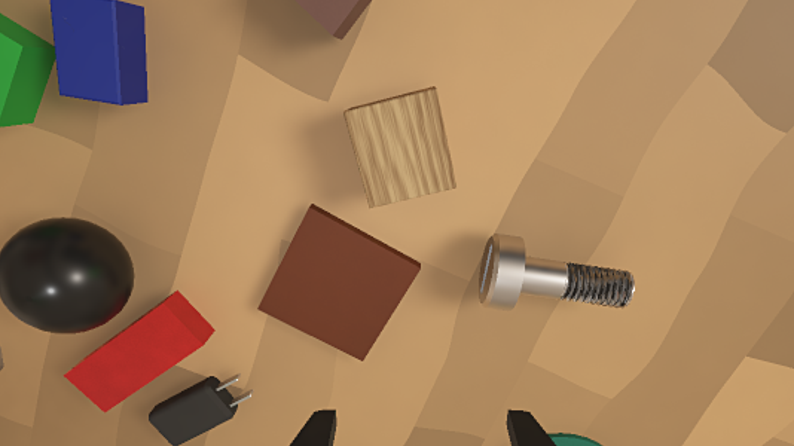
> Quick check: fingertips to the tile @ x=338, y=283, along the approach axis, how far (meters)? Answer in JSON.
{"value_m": 0.124}
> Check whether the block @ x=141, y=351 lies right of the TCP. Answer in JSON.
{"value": false}
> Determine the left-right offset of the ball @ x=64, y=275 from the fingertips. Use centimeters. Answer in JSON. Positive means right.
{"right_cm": -15.6}
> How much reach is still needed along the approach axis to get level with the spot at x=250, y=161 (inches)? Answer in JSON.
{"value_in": 5.4}
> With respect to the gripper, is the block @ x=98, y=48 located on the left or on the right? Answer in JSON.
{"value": "left"}
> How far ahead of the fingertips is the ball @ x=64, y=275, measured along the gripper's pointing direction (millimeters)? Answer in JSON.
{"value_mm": 84}
